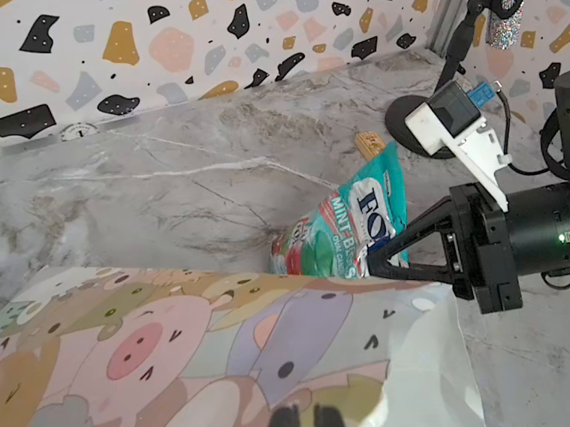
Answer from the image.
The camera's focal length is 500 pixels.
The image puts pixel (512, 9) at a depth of 21 in.
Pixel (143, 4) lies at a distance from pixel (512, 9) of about 16 in.
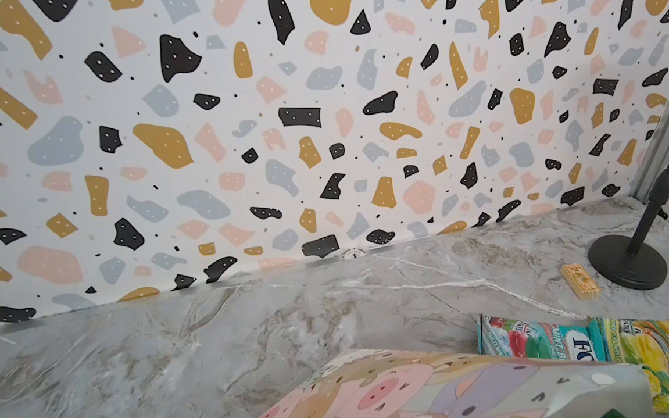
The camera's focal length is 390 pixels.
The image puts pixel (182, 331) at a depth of 20 in.
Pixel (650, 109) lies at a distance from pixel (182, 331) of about 33 in.
